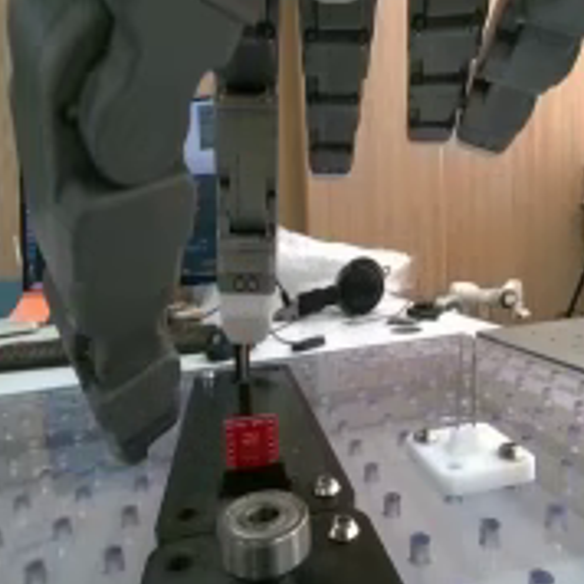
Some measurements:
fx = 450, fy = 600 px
[request] In this image, which is closer: the round metal knob at <264, 533> or the white screwed block at <470, 457>?
[reply] the round metal knob
[request] Less than 50 millimetres from the camera: is that where the black plate at <323, 572> is? Write 1 for yes and 0 for no.
[reply] 0
[request] Of the point at <556, 283> and the point at <346, 480>, which has the smaller depth?
[reply] the point at <346, 480>
